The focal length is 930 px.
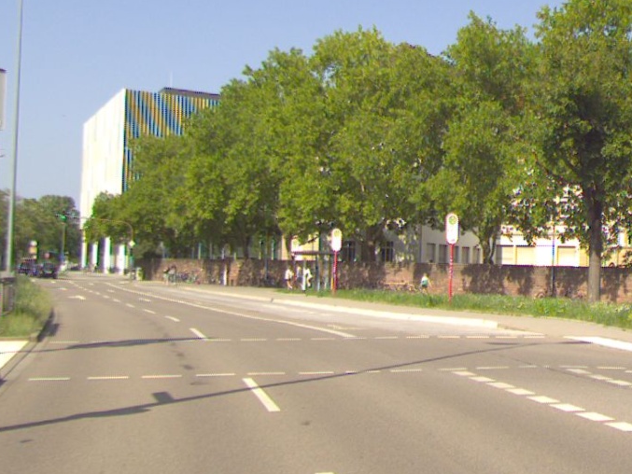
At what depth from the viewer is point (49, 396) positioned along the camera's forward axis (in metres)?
11.0

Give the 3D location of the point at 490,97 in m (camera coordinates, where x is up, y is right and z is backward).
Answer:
(7.94, 10.25, -53.79)

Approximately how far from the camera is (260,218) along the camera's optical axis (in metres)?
77.3

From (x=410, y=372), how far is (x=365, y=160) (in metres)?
43.3

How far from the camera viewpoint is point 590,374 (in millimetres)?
12828

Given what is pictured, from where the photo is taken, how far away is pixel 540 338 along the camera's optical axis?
63.1ft

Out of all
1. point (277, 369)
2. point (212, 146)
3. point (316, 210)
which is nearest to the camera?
point (277, 369)

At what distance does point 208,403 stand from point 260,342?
308 inches

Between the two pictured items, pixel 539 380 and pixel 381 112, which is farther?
pixel 381 112

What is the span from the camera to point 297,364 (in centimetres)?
1429

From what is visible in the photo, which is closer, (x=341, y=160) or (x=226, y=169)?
(x=341, y=160)

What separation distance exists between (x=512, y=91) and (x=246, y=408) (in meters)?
50.6

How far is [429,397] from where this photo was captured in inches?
414

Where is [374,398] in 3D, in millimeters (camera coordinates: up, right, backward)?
(-1765, 680, -10525)

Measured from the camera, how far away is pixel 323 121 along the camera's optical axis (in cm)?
6221

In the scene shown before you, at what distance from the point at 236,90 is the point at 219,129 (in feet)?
29.9

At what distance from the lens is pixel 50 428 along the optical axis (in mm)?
8915

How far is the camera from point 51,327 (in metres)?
21.8

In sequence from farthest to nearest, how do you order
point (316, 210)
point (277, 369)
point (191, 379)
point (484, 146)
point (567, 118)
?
point (316, 210) → point (484, 146) → point (567, 118) → point (277, 369) → point (191, 379)

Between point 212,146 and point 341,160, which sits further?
point 212,146

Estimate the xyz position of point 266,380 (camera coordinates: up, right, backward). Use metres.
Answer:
(-1.79, -0.61, -12.34)

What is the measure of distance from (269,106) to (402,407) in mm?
58316

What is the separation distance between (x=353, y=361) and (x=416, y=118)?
133 ft
